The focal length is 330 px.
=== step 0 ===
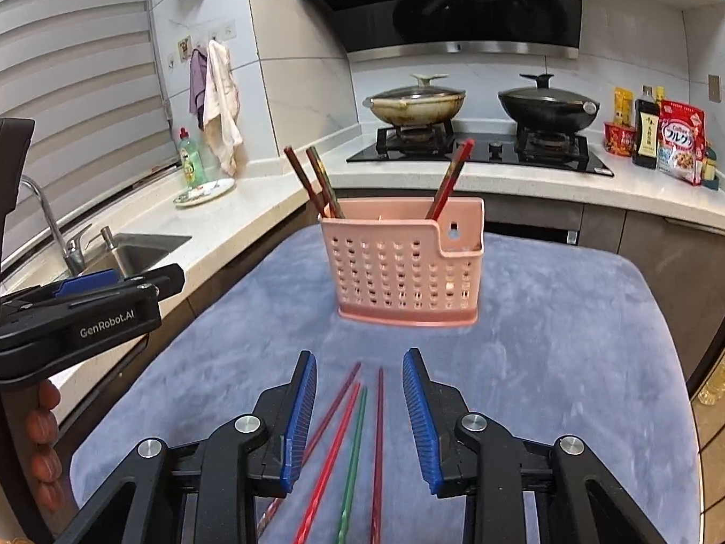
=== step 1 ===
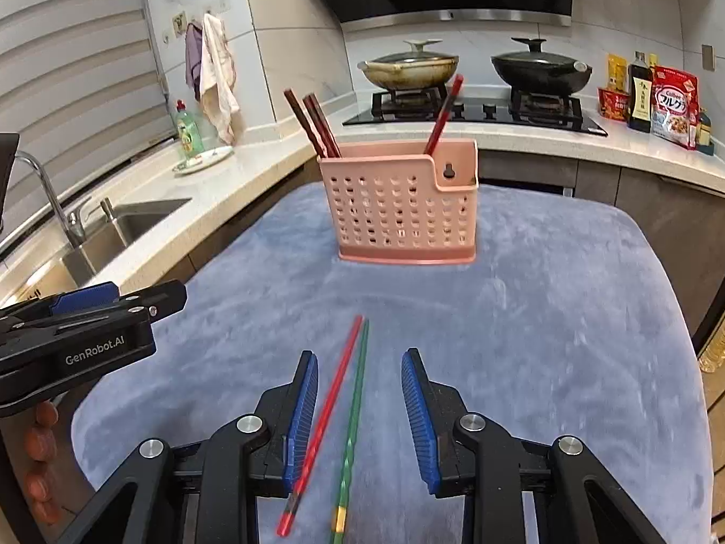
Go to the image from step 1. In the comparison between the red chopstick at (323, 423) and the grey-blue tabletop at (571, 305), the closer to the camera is the red chopstick.
